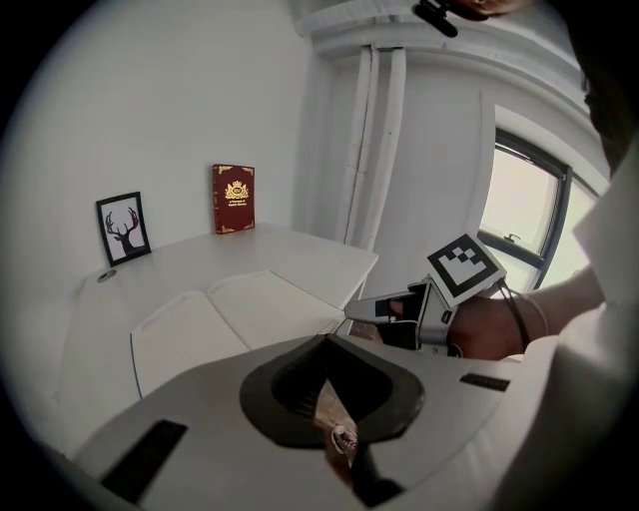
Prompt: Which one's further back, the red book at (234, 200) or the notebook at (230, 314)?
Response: the red book

